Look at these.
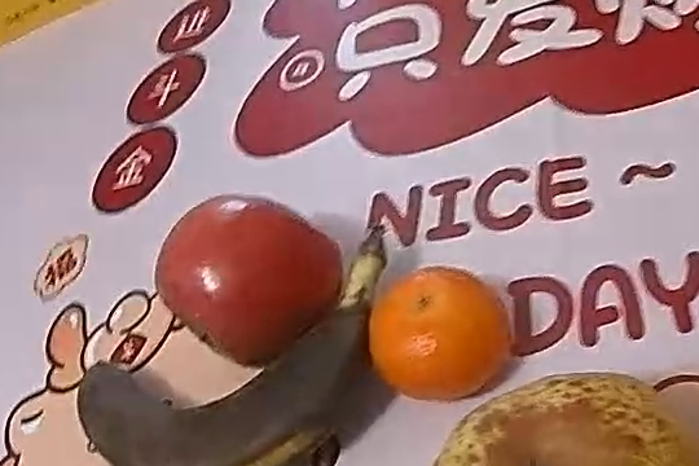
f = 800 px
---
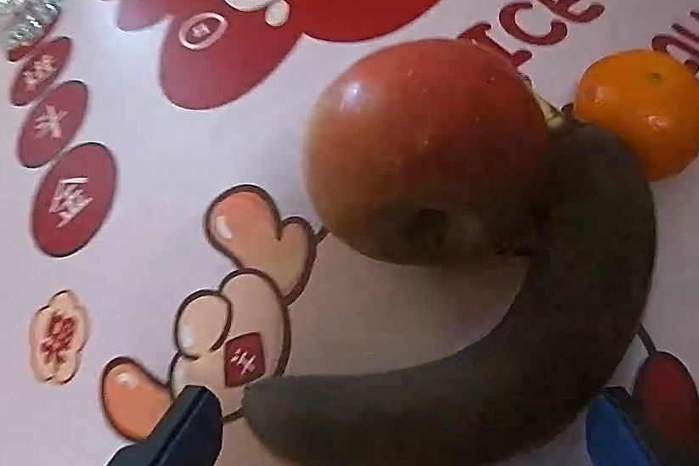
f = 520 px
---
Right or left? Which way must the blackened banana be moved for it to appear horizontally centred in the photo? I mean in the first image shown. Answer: right
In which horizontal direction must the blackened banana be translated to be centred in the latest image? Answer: left
